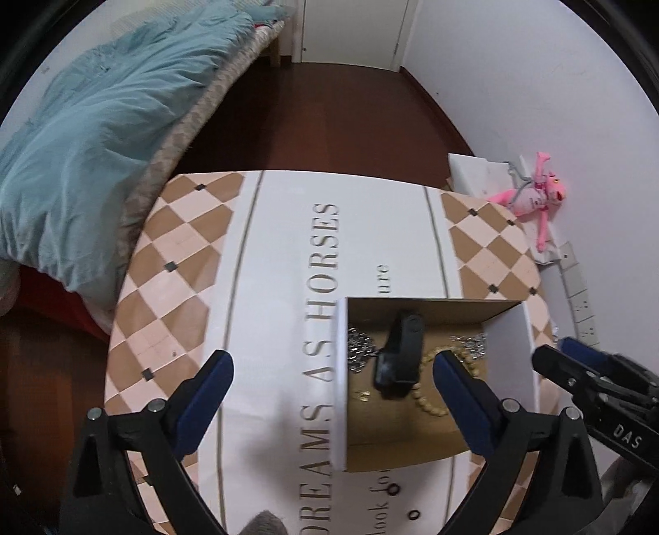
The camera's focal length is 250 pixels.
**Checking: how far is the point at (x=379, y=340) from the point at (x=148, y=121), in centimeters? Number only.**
45.1

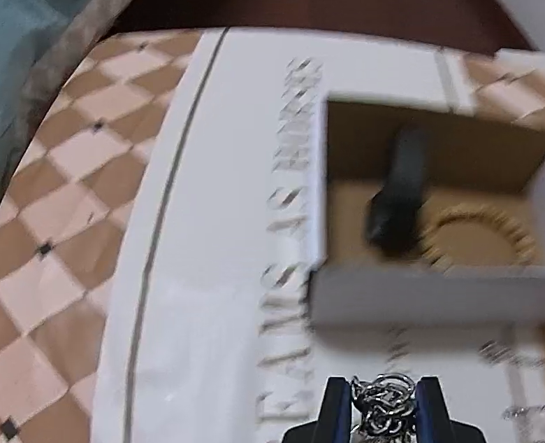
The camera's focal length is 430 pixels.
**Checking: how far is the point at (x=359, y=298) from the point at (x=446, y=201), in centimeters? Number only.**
13.1

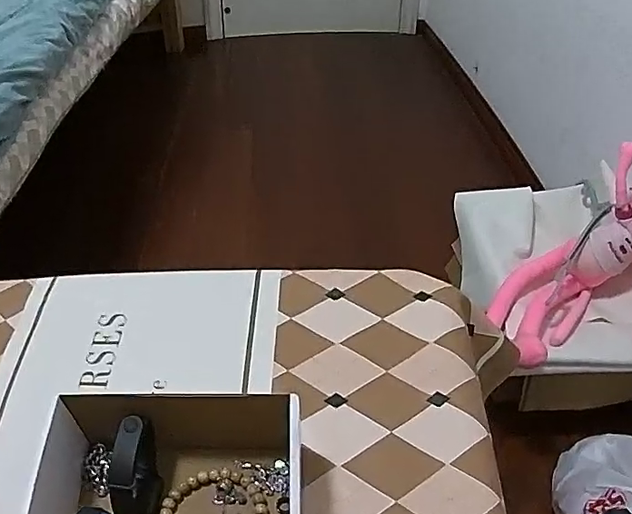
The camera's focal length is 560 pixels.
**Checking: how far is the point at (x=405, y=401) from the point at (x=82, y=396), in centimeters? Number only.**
25.5

